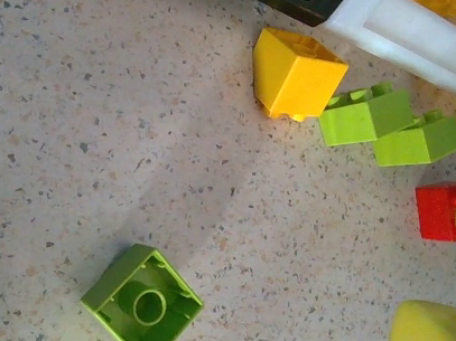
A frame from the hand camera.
> If a laser pointer held at the yellow lego at (297,73) put its dot on the red lego at (448,210), in which direction across the image was it shining, left or right? Return JSON.
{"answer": "right"}
> The gripper is over the red lego at (448,210) and must go to the yellow lego at (297,73). Which way across the image should it move, left or right? Return JSON.
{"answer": "left"}
> Counting pixel rows from the top of the image, which of the yellow lego at (297,73) or the red lego at (448,210) has the lower row index? Return JSON.
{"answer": "the yellow lego"}
> If you push the upturned green lego at (142,305) toward the centre of the photo, on which side of it are you, left or right? Return JSON.
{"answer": "left"}
> If fog creeps into the image from the bottom edge, which of the yellow lego at (297,73) or the upturned green lego at (142,305) is swallowed first? Return JSON.
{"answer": "the upturned green lego"}
> With a gradient filter shading the upper part of the frame, which of the red lego at (448,210) or the upturned green lego at (142,305) receives heavier shading? Return JSON.
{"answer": "the red lego"}
